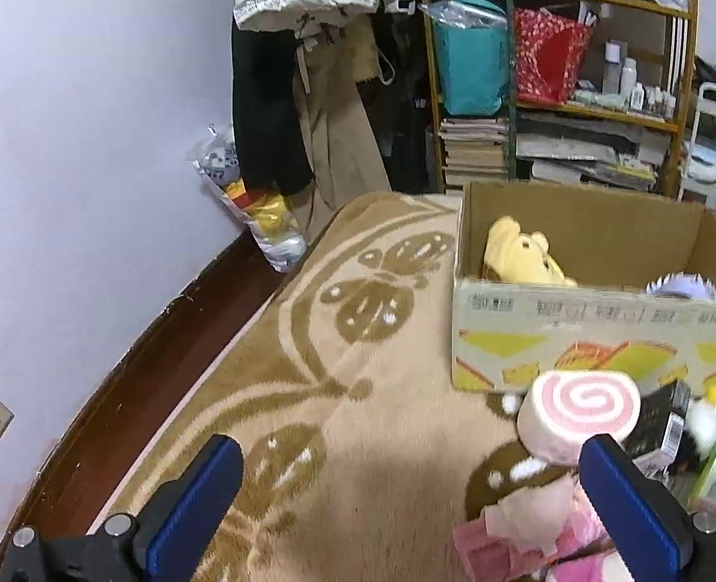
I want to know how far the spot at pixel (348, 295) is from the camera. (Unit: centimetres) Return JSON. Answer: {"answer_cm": 43.5}
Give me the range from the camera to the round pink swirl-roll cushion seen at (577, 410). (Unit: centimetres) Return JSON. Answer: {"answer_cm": 21.4}
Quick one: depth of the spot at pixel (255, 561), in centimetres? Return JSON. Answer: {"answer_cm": 22.8}
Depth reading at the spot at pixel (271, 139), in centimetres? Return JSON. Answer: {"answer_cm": 94.6}
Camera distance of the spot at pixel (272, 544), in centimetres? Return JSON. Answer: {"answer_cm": 23.7}
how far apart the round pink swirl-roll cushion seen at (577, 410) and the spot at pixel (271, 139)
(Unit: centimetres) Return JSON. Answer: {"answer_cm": 93.5}
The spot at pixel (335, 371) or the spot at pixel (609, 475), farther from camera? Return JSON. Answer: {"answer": "spot at pixel (335, 371)"}
